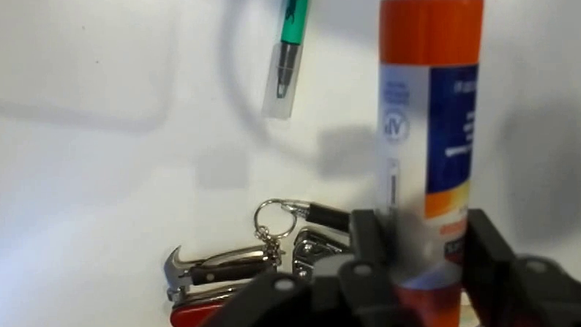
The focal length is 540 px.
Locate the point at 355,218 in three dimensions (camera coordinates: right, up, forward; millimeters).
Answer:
(19, -16, 159)

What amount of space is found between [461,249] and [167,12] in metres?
0.198

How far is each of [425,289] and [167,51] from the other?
0.640 feet

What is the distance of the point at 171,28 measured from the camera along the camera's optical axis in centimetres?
28.3

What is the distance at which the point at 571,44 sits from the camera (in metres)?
0.293

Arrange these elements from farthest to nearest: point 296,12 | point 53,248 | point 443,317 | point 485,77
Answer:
1. point 53,248
2. point 485,77
3. point 296,12
4. point 443,317

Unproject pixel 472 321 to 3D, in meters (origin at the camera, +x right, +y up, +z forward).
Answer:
(0.119, -0.103, 0.341)

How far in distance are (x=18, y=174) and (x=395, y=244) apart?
0.238m

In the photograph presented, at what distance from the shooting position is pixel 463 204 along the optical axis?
0.478 feet

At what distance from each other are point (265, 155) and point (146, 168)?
0.067m

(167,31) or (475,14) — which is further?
(167,31)

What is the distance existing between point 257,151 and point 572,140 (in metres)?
0.186

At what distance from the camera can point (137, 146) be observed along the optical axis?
303 mm

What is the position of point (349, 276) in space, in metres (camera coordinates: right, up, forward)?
(0.014, -0.027, 0.124)

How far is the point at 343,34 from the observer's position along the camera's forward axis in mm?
287

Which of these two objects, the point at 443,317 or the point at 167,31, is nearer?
the point at 443,317

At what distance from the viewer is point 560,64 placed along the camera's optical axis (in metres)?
0.296

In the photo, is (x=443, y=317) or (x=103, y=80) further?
(x=103, y=80)

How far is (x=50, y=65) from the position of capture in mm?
287

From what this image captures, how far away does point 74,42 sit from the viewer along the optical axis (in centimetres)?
28.4

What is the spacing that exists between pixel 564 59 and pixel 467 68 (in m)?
0.199

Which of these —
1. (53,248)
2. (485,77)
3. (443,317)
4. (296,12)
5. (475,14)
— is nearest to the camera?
(475,14)

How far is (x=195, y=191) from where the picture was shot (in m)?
0.312
